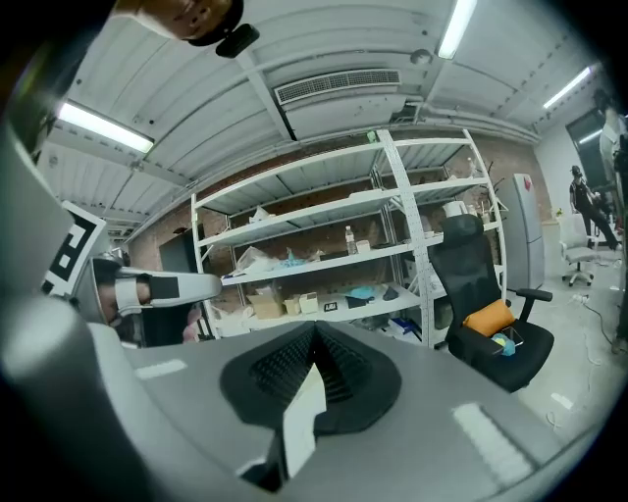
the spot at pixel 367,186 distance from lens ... 1.56 metres
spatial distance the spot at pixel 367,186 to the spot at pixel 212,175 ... 2.17 metres
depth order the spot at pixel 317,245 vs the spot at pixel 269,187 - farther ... The spot at pixel 317,245
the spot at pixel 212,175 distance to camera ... 1.81 metres
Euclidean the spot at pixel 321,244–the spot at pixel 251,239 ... 0.83 metres
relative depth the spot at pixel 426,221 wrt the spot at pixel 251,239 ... -0.40 metres
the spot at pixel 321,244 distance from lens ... 1.68 metres
